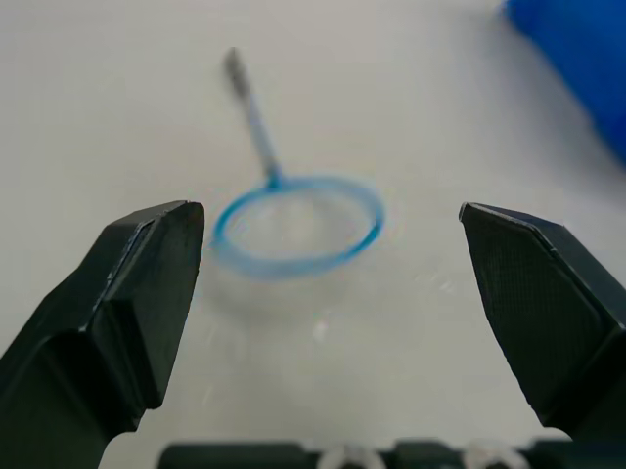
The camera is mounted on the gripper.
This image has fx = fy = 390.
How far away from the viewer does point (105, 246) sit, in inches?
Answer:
2.6 inches.
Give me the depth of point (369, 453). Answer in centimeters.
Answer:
5.0 centimeters.
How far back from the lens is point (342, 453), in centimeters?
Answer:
5.0 centimeters.
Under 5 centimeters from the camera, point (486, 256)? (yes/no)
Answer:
No.
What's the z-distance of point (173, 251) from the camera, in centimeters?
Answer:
7.6 centimeters.
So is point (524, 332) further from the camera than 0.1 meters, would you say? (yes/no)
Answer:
No.
